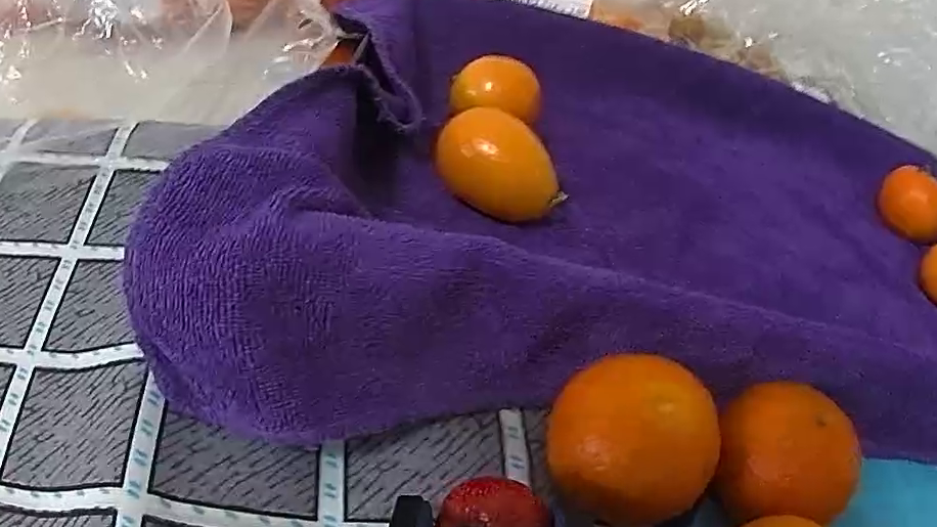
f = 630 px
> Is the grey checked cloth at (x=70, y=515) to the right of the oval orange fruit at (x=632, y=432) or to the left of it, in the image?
left
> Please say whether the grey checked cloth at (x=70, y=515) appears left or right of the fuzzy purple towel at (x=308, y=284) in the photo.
left
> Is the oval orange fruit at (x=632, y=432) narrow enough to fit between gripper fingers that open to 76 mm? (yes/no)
yes
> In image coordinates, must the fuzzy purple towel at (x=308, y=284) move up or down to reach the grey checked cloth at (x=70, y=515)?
down
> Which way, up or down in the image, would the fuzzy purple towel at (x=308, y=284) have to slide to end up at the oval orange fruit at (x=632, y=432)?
down
